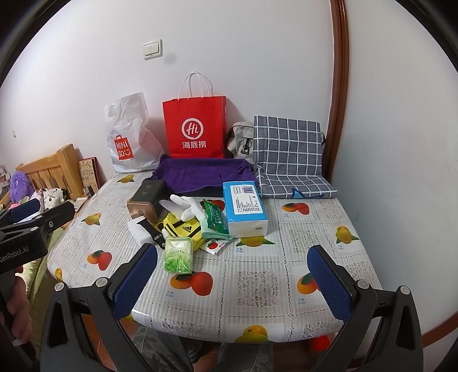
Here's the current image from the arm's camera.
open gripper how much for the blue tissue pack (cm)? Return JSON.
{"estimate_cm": 8.7}
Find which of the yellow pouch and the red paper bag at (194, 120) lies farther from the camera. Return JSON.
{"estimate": "red paper bag"}
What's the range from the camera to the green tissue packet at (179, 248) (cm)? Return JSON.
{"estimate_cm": 32.4}
